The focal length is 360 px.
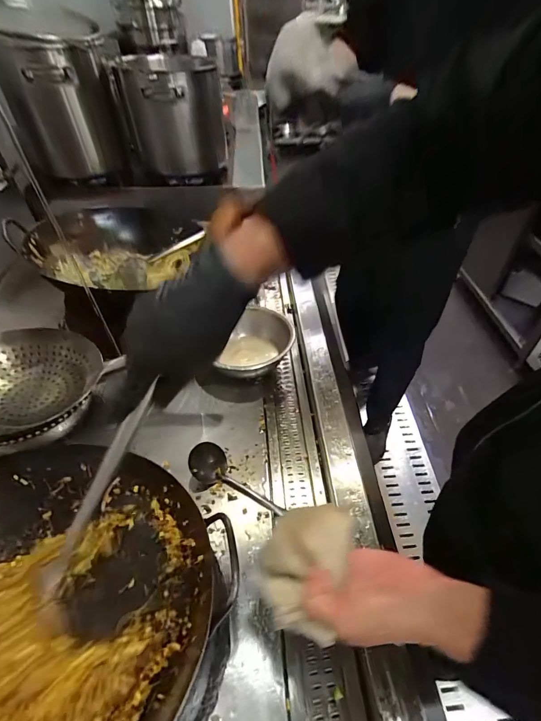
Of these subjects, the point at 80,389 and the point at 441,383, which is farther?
the point at 441,383

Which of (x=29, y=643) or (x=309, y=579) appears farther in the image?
(x=29, y=643)

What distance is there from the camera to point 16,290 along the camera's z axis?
100.7cm

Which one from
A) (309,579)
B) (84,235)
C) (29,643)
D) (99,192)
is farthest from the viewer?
(99,192)

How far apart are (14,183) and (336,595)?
1292mm

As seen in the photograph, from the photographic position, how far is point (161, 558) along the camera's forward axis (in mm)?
411

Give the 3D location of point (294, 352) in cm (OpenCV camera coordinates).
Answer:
(6.6, -0.6, 87.6)

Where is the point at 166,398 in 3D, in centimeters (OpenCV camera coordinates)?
(-9.7, 4.1, 35.2)

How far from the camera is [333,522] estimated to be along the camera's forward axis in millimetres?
311

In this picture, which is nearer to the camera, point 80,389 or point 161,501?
point 161,501

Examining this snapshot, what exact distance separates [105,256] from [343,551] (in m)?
0.954

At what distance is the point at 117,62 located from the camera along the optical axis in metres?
1.083

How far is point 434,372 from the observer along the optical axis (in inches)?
74.71

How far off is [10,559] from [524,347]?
2.044 meters

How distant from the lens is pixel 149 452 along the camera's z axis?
63.6 cm

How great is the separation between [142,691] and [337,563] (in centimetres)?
22.6

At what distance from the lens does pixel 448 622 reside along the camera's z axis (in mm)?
233

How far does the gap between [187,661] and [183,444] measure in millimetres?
386

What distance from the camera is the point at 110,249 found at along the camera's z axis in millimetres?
991

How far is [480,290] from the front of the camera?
190.1 centimetres

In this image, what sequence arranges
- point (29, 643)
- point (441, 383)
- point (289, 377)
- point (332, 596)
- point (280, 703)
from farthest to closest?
1. point (441, 383)
2. point (289, 377)
3. point (280, 703)
4. point (29, 643)
5. point (332, 596)

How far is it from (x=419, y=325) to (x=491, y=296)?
1172mm

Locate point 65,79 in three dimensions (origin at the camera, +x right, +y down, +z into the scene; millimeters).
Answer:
(-492, -668, 1053)
